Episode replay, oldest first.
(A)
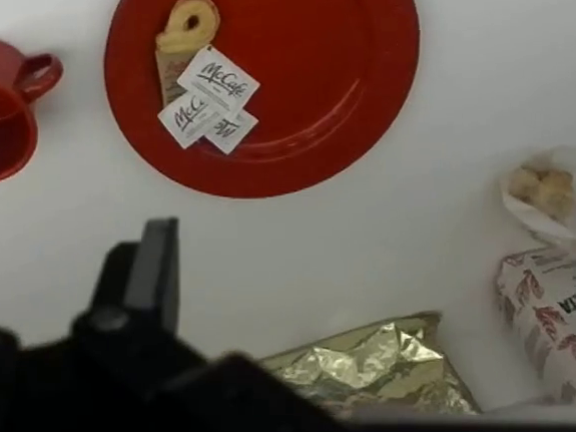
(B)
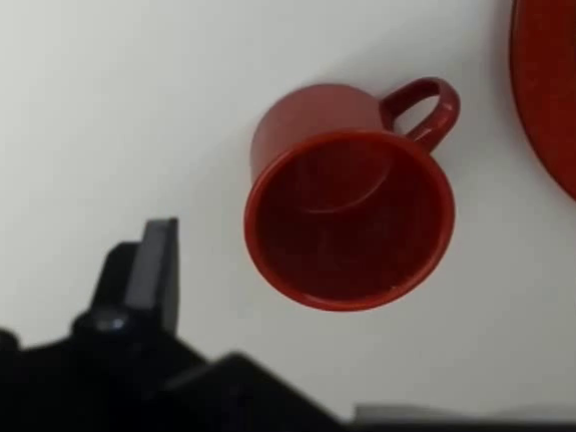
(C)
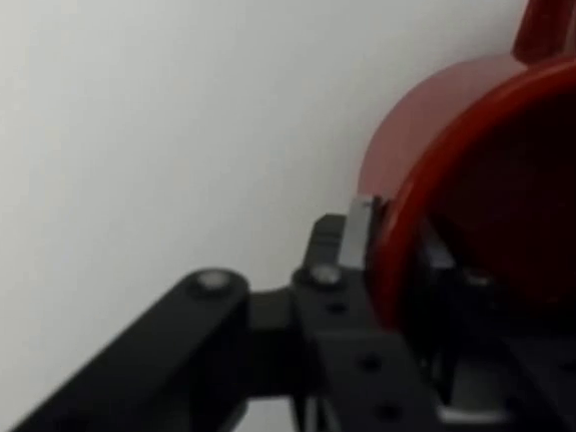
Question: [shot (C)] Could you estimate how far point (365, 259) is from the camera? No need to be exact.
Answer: It's roughly 142 millimeters from the lens.

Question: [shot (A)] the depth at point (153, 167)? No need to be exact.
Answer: Roughly 616 millimeters from the viewpoint.

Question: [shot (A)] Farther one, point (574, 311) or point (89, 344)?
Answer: That's point (574, 311).

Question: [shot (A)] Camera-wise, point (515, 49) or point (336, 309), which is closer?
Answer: Going with point (515, 49).

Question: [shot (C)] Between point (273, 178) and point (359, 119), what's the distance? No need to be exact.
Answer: Straight line: 34 millimeters.

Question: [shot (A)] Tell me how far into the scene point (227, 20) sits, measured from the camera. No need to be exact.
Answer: It's 567 millimeters away.

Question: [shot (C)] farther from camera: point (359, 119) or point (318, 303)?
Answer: Point (359, 119) sits farther back.

